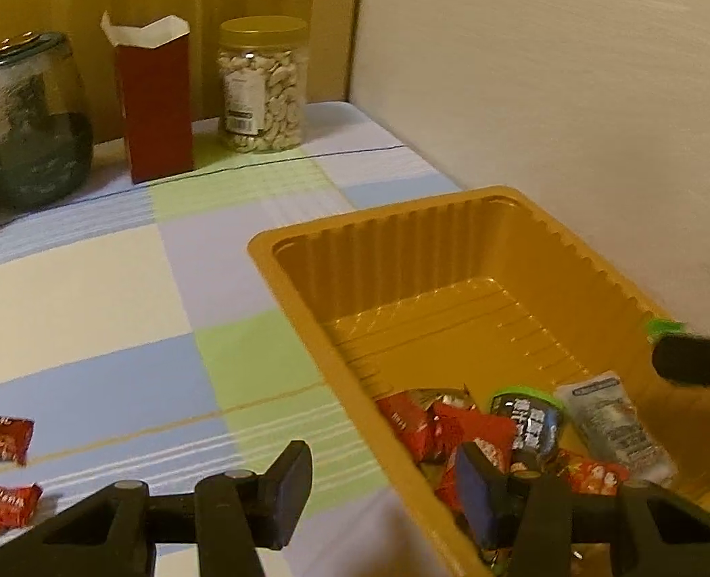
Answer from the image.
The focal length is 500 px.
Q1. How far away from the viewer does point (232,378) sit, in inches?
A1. 11.8 inches

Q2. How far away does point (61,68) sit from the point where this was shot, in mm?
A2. 385 millimeters

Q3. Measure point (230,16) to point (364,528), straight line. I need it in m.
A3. 0.552 meters

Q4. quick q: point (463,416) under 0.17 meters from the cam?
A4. Nope

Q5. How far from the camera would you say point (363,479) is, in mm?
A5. 253 millimeters

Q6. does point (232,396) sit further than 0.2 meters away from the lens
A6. Yep

